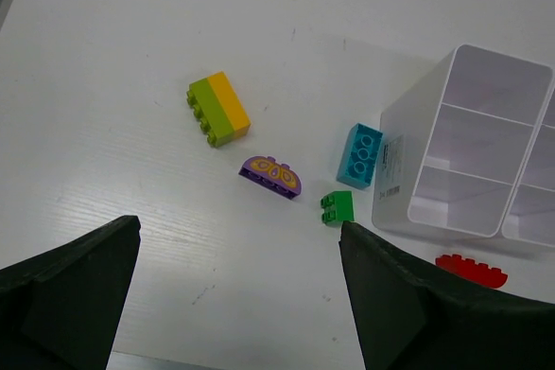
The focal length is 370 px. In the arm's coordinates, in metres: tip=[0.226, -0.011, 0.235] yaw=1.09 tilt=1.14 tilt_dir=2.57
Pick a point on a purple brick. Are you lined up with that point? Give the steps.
Purple brick: at (276, 177)
Spot straight below the gripper: (205, 257)
Error right in the image ≈ 0.065 m
Error up in the image ≈ 0.077 m
Image right, in the arm's axes = (cos(yaw), sin(yaw)) = (cos(1.09), sin(1.09)) = (0.462, 0.887)
Image up, in the arm's axes = (-sin(yaw), cos(yaw)) = (-0.887, 0.462)
Move = error right * image right + error up * image up = 0.065 * (0.462, 0.887) + 0.077 * (-0.887, 0.462) = (-0.038, 0.093) m
Target = tip + move = (0.226, -0.011) + (-0.038, 0.093) = (0.188, 0.082) m
Distance to move = sqrt((-0.038)^2 + 0.093^2) = 0.100 m
Lined up (within 0.02 m)? 0.100 >= 0.02, so no
